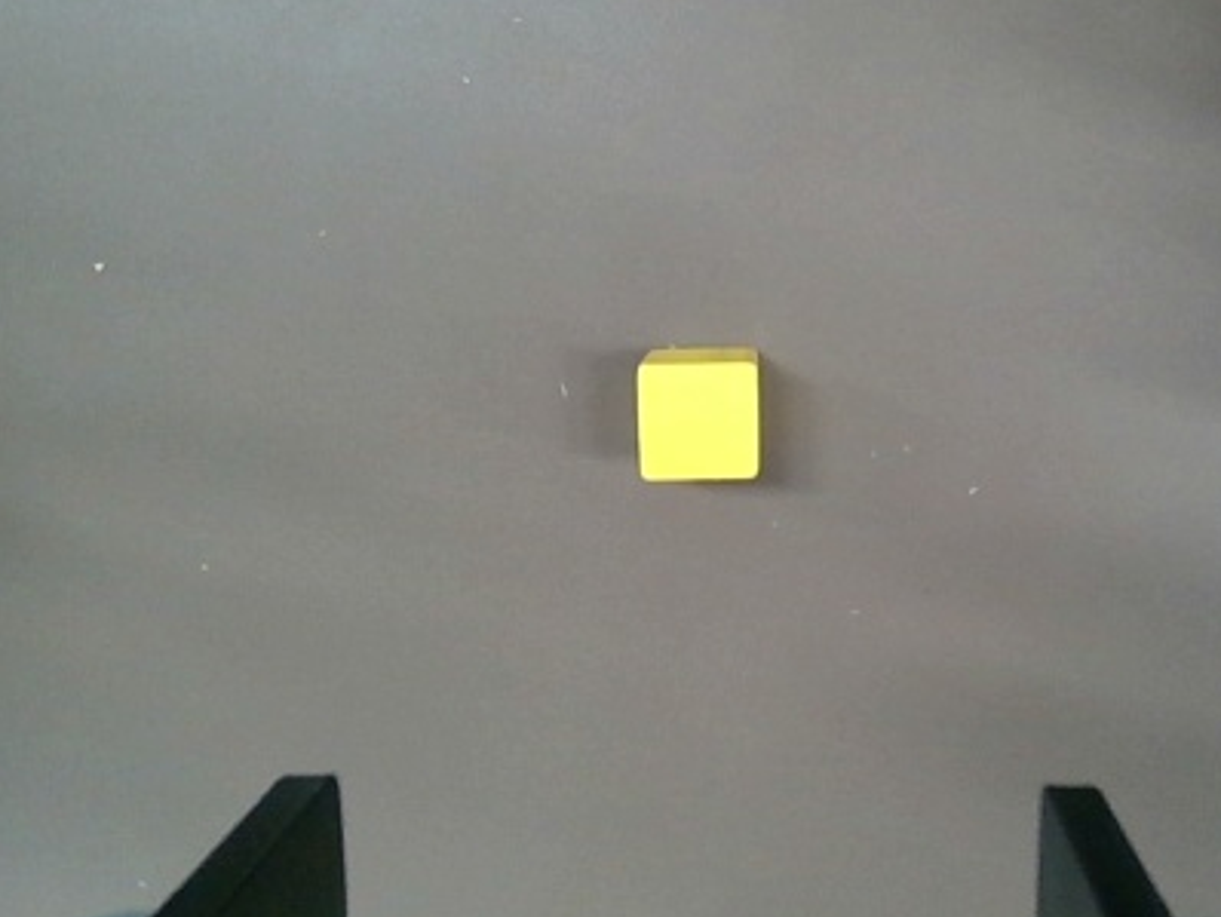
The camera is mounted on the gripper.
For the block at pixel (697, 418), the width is 5.2 cm.
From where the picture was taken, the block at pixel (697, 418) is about 49.4 cm away.
